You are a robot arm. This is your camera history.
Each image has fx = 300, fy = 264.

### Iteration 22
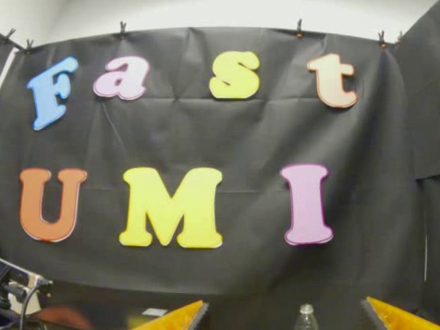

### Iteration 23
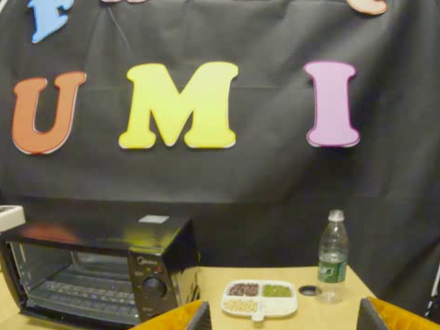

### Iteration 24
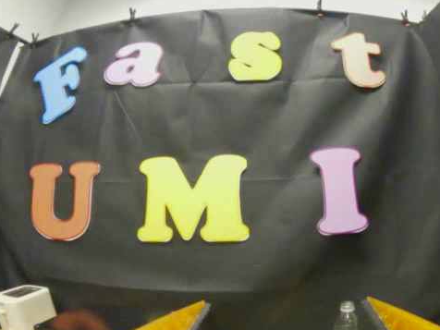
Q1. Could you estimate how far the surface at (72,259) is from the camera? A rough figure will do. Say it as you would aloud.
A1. Eight hundred ninety-eight millimetres

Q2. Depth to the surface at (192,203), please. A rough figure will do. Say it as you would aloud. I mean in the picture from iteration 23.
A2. Eight hundred sixty-five millimetres

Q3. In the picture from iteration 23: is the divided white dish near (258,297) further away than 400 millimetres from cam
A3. Yes

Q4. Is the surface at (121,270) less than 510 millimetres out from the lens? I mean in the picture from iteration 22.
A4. No

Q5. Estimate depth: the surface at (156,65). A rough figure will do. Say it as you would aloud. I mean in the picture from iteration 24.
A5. One thousand seventy-two millimetres

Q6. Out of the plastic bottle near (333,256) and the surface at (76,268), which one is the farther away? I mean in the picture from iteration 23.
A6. The surface at (76,268)

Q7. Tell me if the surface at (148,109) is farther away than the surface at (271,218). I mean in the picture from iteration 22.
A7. Yes

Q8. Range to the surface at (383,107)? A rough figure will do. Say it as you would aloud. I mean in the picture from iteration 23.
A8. Eight hundred twenty-nine millimetres

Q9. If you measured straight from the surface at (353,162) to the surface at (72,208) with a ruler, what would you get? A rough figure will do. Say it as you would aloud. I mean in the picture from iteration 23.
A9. Nine hundred four millimetres

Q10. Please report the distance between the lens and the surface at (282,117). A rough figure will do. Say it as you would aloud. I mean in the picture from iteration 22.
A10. One thousand sixty-four millimetres

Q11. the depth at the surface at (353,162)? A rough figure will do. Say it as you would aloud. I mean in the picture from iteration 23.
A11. Eight hundred twenty-nine millimetres

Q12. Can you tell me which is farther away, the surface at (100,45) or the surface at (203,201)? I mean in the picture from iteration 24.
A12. The surface at (100,45)

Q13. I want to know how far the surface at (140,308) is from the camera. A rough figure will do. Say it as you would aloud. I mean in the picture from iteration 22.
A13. Eight hundred forty-four millimetres

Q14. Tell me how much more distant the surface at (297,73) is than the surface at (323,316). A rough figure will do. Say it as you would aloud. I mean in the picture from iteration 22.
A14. Two hundred eighty-six millimetres

